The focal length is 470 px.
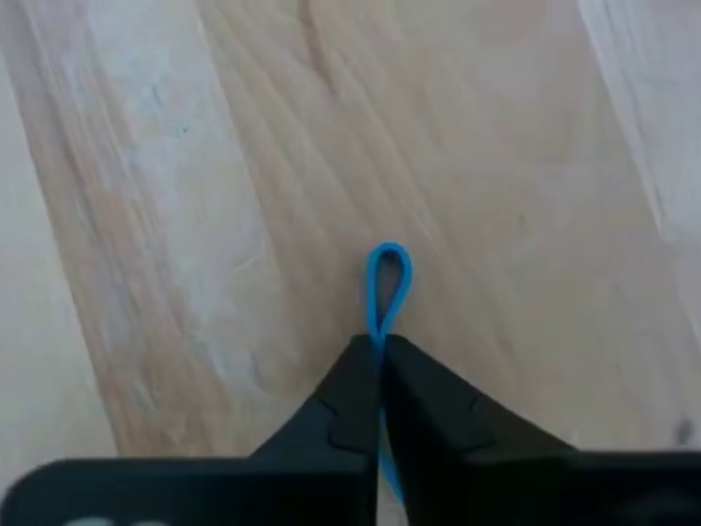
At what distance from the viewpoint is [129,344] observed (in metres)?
0.085

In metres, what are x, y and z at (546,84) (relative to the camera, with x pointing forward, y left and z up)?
(0.098, -0.040, 0.036)

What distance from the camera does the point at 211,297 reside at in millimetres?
87

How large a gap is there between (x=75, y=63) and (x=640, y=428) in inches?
5.19

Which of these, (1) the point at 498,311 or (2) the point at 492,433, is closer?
(2) the point at 492,433

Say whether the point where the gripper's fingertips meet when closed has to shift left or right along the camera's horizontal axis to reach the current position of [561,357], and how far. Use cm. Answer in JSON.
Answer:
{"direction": "right", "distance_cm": 3.7}

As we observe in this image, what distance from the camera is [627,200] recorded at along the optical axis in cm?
9.9

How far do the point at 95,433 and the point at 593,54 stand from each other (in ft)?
0.403

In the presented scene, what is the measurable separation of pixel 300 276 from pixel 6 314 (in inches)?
2.12

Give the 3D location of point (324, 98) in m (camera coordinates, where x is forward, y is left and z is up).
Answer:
(0.092, 0.005, 0.032)

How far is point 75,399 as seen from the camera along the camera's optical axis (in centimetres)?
8.4

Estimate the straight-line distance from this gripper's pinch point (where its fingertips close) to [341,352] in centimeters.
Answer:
2.1

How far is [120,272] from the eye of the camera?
85mm

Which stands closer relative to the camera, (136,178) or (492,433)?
(492,433)

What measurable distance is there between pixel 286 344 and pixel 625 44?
0.305 feet

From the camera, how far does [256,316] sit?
0.088 meters

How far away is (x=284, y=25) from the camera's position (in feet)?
0.299

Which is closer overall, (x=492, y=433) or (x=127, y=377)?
(x=492, y=433)

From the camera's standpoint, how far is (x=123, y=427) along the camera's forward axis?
0.277ft

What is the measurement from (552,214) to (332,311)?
4.9cm

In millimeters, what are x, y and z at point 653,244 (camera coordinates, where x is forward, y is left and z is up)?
(100, -62, 4)

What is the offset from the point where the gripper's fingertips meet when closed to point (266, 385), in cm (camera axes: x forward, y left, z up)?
(-2.1, 2.1, -0.3)

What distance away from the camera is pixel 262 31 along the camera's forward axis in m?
0.091

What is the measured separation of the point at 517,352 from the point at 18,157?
102 mm
